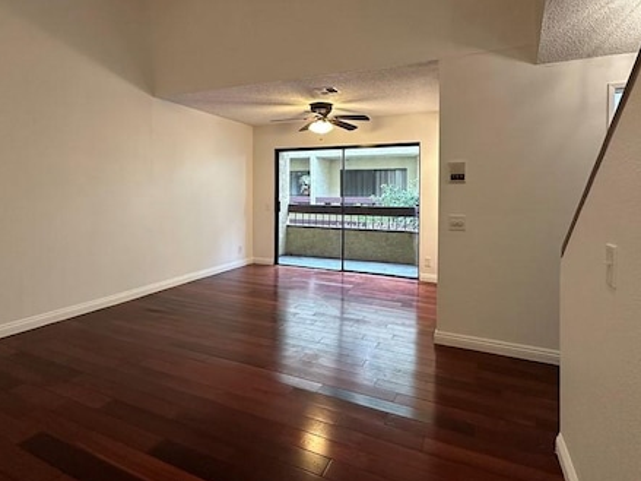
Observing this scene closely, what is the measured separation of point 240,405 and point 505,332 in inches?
87.5

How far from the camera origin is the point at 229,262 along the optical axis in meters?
6.34

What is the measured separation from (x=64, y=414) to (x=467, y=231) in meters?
3.16

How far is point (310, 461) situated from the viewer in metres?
1.92

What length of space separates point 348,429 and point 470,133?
2457 millimetres

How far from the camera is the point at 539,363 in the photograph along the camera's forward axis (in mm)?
3132

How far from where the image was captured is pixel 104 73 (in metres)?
3.84

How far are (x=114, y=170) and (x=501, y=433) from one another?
4343 millimetres

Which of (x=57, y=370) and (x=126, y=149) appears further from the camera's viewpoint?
(x=126, y=149)

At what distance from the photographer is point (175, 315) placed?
395cm

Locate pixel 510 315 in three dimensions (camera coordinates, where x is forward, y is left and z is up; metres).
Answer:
(3.21, -1.55, -0.59)

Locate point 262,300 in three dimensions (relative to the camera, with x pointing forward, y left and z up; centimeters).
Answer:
(453, 73, -69)

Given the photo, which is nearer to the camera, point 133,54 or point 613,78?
point 613,78

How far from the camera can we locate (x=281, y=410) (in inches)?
91.5

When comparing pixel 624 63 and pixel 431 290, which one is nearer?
pixel 624 63

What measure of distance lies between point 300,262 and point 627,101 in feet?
20.1

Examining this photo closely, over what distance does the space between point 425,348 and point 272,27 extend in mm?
3515

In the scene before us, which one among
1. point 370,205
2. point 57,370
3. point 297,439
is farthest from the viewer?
point 370,205

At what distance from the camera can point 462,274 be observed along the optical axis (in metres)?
3.31

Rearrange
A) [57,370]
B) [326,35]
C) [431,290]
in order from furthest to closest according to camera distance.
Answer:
[431,290] > [326,35] > [57,370]

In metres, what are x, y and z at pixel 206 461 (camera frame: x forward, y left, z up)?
(1.89, 0.56, -1.05)

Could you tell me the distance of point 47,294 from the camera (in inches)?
142

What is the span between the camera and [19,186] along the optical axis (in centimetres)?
323
